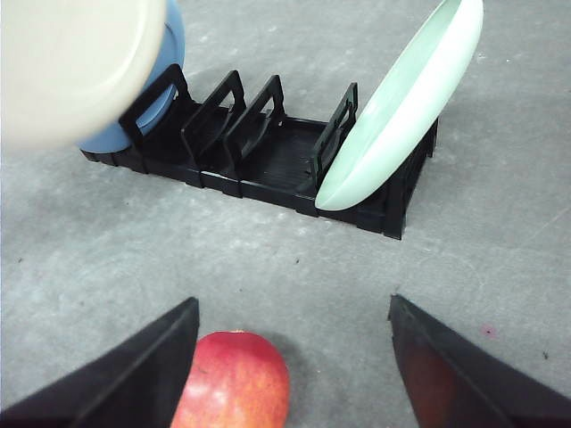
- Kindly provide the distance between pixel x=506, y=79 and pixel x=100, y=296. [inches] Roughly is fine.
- Approximately 19 in.
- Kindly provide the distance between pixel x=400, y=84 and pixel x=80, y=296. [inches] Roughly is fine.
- Approximately 14 in.
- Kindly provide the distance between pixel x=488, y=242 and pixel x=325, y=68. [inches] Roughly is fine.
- Approximately 13 in.
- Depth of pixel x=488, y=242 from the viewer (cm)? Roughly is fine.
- Estimated at 33 cm.
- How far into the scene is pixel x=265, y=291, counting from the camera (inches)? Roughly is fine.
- I'd estimate 14 in.
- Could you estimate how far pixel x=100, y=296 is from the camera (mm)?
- Close to 375 mm.
